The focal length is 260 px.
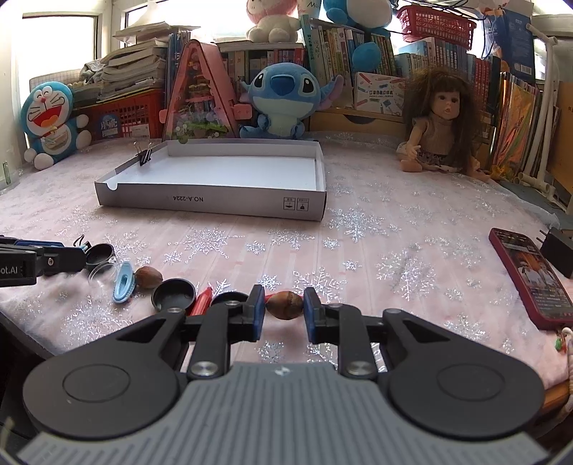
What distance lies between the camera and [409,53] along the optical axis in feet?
1.618

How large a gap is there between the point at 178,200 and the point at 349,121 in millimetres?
459

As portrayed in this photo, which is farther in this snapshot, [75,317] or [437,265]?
[437,265]

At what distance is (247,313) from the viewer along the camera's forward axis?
9.5cm

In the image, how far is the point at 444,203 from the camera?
0.350 m

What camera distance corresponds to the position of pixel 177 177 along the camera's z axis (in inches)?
15.49

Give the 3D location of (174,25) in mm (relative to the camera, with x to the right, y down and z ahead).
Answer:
(-296, -547, 525)

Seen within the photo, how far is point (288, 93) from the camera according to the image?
0.472m

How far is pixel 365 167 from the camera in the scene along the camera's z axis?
1.519 ft

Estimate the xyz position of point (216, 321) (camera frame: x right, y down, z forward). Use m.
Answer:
(-0.021, 0.030, 0.081)

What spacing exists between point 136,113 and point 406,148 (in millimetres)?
682

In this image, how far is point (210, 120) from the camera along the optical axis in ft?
1.735

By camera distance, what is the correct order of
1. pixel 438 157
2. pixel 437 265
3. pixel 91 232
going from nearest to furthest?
pixel 437 265 < pixel 91 232 < pixel 438 157

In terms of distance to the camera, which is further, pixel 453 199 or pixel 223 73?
pixel 223 73

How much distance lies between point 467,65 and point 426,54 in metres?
0.137

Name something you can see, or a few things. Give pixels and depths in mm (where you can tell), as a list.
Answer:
- red clip (202,304)
- black binder clip (144,156): 406 mm
- brown nut (285,305): 140 mm
- phone (526,275)

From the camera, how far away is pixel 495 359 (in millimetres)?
47

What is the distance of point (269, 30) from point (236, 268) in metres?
0.636
